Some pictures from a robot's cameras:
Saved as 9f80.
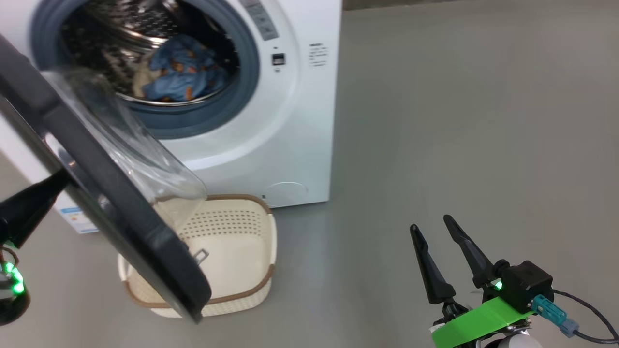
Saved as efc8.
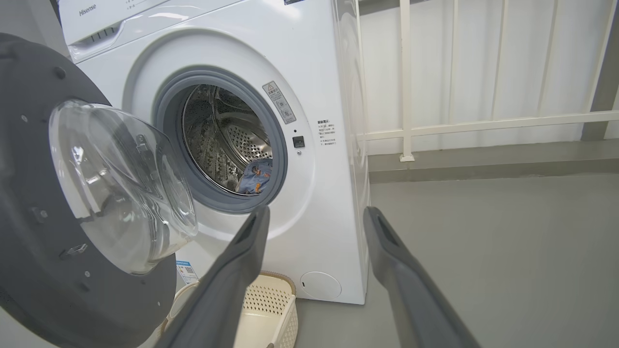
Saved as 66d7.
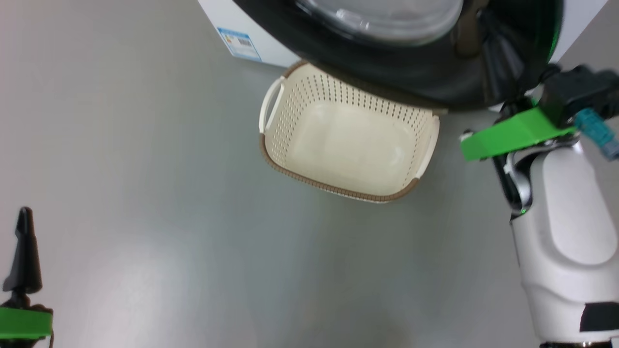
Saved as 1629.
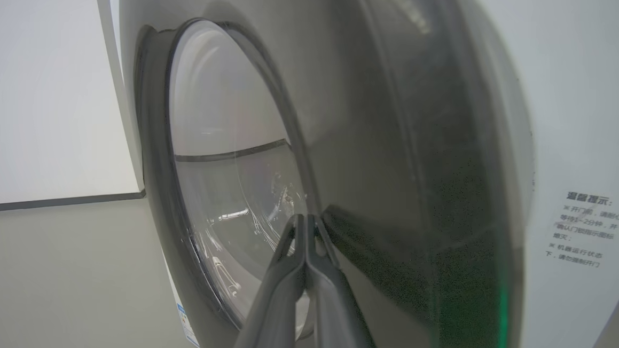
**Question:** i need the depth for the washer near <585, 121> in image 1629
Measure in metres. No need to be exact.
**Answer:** 0.13 meters

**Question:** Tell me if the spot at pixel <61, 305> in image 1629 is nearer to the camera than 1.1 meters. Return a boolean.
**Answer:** True

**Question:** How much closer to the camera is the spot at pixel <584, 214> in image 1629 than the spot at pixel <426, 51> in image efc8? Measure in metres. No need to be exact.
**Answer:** 0.90 meters

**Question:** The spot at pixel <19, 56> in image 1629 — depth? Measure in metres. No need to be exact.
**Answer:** 0.98 meters

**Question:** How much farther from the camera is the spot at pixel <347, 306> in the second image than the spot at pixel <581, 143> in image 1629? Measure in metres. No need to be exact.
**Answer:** 0.45 meters

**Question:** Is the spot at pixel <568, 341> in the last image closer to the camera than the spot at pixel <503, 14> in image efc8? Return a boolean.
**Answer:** True

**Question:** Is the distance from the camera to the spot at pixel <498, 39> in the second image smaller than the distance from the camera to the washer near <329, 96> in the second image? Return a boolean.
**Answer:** False

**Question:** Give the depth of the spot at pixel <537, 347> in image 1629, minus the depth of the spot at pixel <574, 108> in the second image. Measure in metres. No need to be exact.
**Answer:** -0.81 meters

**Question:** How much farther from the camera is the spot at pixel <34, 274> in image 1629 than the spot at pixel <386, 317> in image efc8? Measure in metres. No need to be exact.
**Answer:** 0.27 meters

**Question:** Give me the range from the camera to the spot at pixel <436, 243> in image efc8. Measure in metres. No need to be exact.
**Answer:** 0.73 meters

